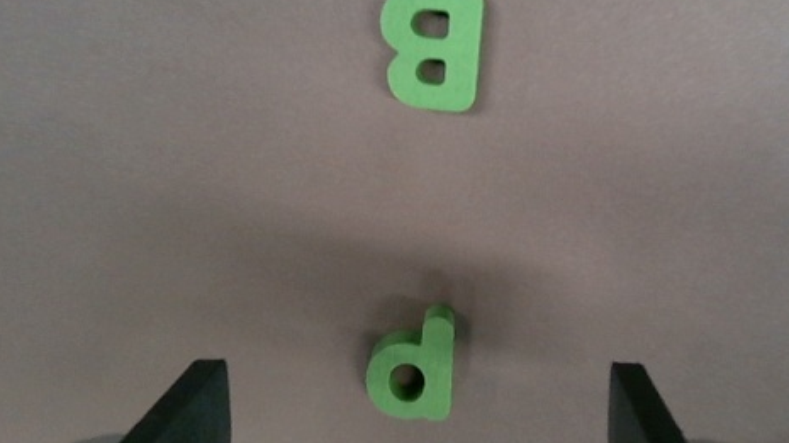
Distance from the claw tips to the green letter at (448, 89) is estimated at 78 millimeters.
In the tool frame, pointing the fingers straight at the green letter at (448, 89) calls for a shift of 7 millimeters to the right and 77 millimeters up.
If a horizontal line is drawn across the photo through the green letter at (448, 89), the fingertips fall below it.
